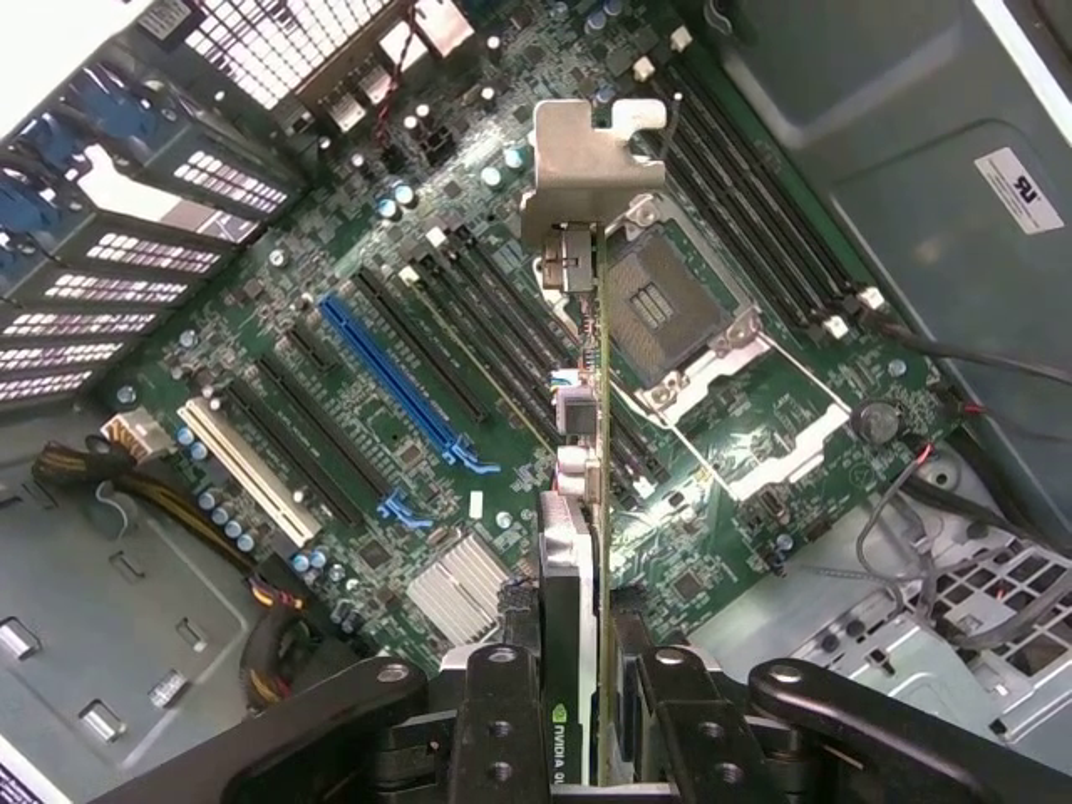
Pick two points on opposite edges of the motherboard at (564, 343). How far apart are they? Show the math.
True size ≈ 30.6 cm
Endpoints: (303, 580), (777, 151)
Size in pixels = sqrt((777 - 303)^2 + (580 - 151)^2) = 639 px
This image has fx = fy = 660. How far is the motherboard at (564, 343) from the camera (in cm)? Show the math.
Distance from the camera = focal length * true size / size in pixels = 660 * 30.6 / 639 = 31.6 cm
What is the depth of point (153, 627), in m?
0.26
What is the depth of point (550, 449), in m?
0.32
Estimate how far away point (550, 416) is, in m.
0.32
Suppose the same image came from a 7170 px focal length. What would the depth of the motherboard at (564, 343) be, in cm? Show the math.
Distance from the camera = focal length * true size / size in pixels = 7170 * 30.6 / 639 = 343.4 cm
